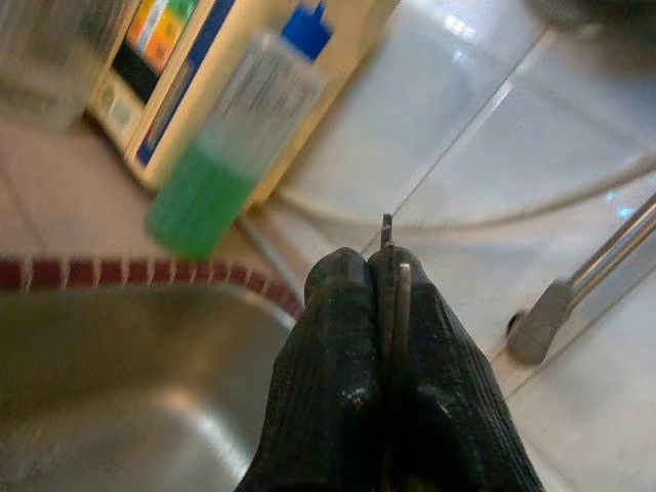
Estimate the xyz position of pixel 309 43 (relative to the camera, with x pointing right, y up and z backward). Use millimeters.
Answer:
(-12, 131, -273)

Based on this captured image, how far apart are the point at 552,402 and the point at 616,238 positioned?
0.142 m

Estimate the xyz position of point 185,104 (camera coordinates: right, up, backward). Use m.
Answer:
(-0.105, 0.102, -0.305)

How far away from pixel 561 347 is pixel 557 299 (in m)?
0.079

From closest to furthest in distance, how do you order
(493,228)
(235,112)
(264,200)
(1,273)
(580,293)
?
(1,273), (235,112), (580,293), (493,228), (264,200)

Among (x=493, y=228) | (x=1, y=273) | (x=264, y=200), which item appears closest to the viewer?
(x=1, y=273)

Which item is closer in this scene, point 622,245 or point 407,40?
point 622,245

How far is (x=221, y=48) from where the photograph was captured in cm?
29.0

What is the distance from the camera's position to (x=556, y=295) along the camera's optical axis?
282 mm

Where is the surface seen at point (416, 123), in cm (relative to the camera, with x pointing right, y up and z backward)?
(8.8, 11.6, -40.8)

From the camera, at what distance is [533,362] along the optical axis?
0.287 m

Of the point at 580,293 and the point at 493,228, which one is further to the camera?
the point at 493,228

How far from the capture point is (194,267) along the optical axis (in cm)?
32.1

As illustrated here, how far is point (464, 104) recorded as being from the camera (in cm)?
38.8

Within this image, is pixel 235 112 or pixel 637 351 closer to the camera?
pixel 235 112

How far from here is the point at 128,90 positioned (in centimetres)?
33.7

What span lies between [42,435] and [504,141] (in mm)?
434

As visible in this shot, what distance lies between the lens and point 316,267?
90 mm

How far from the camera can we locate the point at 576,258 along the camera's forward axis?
0.333m

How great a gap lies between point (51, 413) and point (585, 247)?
423 mm

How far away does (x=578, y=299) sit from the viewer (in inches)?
12.09

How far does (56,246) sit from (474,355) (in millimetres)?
263

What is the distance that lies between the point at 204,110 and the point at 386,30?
0.234 m
